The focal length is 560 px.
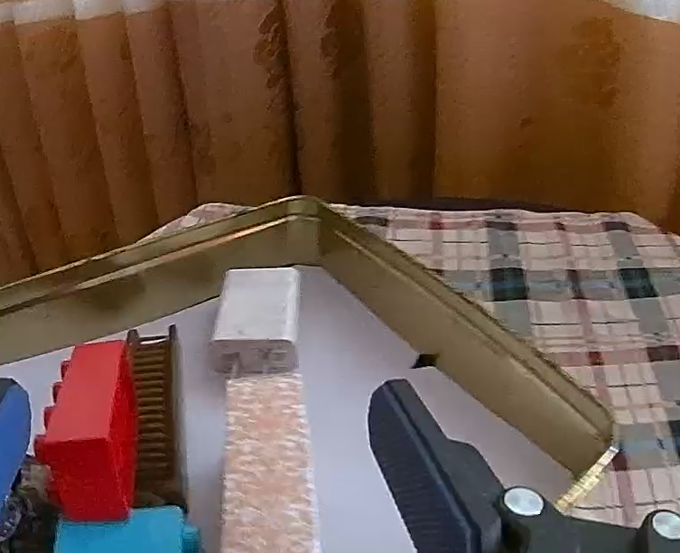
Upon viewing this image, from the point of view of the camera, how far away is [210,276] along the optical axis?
0.273 metres

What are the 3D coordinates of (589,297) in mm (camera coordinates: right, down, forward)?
(140, 13, 288)

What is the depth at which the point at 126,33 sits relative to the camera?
603 mm

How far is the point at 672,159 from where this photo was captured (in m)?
0.382

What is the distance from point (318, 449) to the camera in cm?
20.9

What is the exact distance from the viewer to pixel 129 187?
0.729 meters

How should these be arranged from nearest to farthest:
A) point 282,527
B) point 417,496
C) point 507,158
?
point 417,496 < point 282,527 < point 507,158

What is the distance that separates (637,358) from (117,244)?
2.657 feet

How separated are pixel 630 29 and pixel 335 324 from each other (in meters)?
0.313

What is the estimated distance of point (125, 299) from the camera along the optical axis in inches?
9.91

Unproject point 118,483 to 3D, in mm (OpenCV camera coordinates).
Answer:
(-59, 59, 139)

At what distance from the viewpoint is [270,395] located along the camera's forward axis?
176 mm

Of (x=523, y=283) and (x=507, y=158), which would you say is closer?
(x=523, y=283)

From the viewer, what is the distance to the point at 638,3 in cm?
32.7

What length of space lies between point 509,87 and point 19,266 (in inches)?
41.08

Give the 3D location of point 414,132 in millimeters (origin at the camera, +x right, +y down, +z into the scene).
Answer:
(71, -129, 497)

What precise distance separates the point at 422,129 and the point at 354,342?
293 millimetres

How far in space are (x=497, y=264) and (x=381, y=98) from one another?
24.3 cm

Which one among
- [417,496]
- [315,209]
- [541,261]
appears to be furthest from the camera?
[541,261]

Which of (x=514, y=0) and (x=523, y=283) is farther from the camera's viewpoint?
(x=514, y=0)

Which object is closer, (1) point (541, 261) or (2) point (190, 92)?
(1) point (541, 261)

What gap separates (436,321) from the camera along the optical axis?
23.2 cm

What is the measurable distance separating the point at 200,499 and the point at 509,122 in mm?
396
